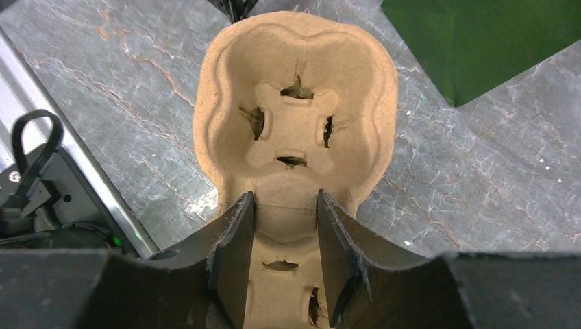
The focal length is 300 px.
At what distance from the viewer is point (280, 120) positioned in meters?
0.200

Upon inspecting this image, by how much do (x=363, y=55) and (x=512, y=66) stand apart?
0.301 feet

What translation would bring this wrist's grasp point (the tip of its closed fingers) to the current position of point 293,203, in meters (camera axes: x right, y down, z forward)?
(0.004, 0.003, 0.002)

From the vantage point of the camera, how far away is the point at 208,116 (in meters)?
0.154

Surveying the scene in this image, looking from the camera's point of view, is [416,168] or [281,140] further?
[416,168]

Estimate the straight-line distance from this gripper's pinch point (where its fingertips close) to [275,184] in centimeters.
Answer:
0.9

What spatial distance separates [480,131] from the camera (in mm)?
246

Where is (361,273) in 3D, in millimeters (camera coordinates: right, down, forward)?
(15, 23, 62)

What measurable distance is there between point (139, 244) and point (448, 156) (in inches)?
10.34

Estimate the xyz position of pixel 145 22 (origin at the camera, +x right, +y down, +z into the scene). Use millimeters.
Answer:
(-126, -125, 257)

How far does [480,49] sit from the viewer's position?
0.189 metres

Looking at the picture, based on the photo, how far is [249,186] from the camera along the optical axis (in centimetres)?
15.5

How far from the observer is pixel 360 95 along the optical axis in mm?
175

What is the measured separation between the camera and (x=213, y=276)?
0.067m

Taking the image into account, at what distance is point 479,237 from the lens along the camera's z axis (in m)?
0.237

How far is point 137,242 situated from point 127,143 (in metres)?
0.082

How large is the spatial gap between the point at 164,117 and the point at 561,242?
340 millimetres

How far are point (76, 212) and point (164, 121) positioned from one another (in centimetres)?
9.9

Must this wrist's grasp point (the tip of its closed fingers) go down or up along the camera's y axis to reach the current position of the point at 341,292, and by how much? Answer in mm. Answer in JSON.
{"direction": "down", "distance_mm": 18}

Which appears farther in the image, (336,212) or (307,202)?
(307,202)

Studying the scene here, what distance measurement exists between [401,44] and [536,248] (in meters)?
0.200

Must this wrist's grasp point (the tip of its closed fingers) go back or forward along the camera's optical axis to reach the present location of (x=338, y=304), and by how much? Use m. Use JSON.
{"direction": "back", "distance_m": 0.062}

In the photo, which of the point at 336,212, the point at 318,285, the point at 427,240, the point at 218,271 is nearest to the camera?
the point at 218,271

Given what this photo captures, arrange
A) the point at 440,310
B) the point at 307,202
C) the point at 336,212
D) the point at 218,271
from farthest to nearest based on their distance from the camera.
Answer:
the point at 307,202, the point at 336,212, the point at 218,271, the point at 440,310

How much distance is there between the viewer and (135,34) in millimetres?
256

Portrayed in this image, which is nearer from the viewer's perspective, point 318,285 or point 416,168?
point 318,285

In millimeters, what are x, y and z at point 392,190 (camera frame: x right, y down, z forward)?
(85, 21, 241)
